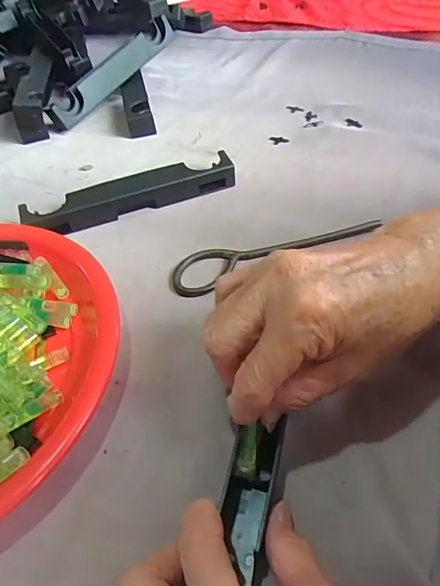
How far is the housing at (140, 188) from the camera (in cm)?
40.7
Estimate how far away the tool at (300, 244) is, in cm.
36.0
